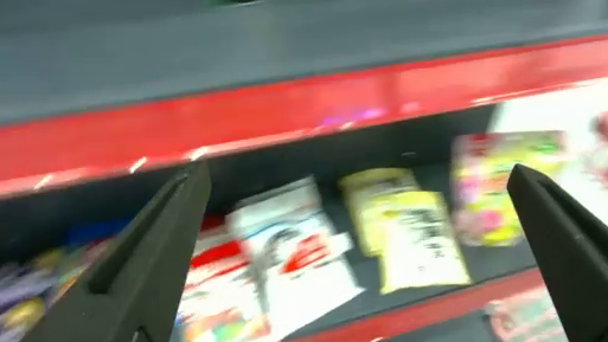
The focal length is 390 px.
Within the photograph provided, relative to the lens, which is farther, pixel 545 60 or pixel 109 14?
pixel 109 14

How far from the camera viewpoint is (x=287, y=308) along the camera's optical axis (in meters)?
0.565

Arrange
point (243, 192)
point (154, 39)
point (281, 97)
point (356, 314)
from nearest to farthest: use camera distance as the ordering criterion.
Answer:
point (281, 97) → point (154, 39) → point (356, 314) → point (243, 192)

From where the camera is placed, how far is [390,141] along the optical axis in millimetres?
736

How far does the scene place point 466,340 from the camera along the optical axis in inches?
35.80

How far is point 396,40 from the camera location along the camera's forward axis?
30.2 cm

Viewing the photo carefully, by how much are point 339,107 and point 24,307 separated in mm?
585

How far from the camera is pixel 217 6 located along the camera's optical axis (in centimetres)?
39.0

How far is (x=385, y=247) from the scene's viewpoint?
24.59 inches

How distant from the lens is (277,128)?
11.03 inches

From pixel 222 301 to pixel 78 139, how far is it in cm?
36.9

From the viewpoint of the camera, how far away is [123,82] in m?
0.281

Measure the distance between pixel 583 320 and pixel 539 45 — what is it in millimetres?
285

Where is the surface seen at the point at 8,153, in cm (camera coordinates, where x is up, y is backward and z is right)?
(1.0, -25.4, -18.2)

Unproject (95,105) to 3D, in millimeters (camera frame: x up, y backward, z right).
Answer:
(41, -259, -132)

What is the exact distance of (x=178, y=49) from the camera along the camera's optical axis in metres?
0.319

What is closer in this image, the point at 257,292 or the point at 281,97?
the point at 281,97

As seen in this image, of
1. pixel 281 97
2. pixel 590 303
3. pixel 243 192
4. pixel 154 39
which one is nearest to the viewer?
pixel 590 303

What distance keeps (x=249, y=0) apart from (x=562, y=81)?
0.954 ft

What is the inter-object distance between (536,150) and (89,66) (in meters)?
0.572

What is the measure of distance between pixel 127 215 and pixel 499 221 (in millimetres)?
629

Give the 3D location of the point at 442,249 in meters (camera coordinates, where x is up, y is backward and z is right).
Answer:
(-0.128, -0.622, 0.227)

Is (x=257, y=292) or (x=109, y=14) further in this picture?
(x=257, y=292)
